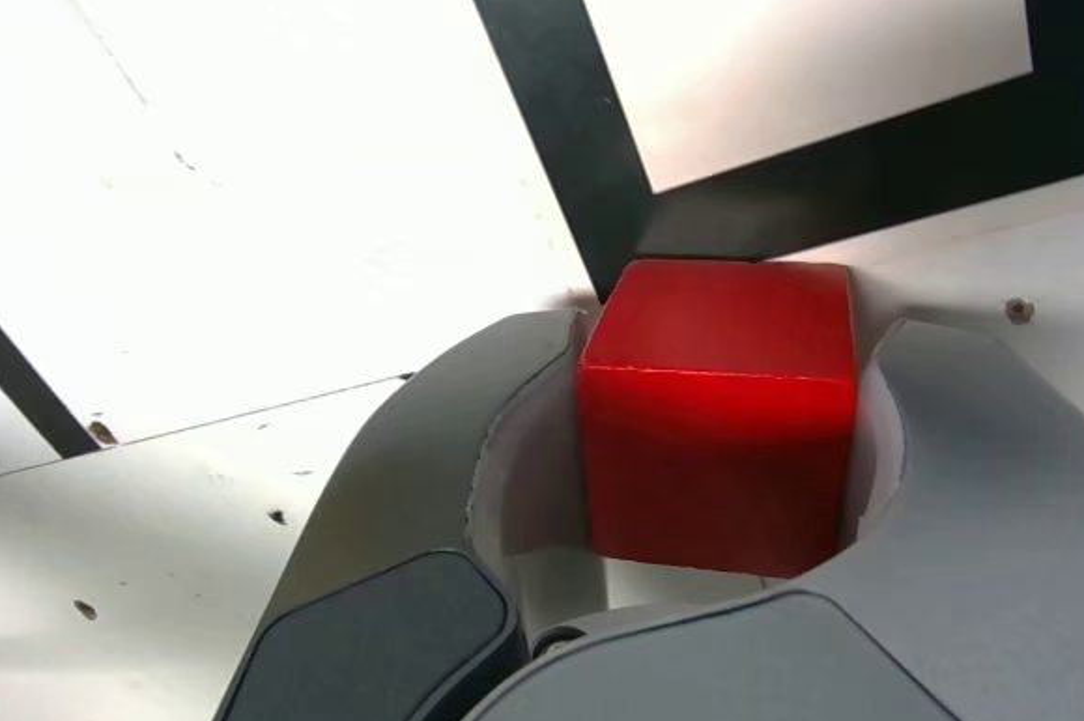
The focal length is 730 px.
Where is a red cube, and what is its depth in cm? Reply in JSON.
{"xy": [718, 389], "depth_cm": 10.3}
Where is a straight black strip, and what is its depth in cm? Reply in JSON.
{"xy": [21, 383], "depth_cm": 21.3}
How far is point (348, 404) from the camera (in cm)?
18.2
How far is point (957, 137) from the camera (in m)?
0.115
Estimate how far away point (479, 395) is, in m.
0.098
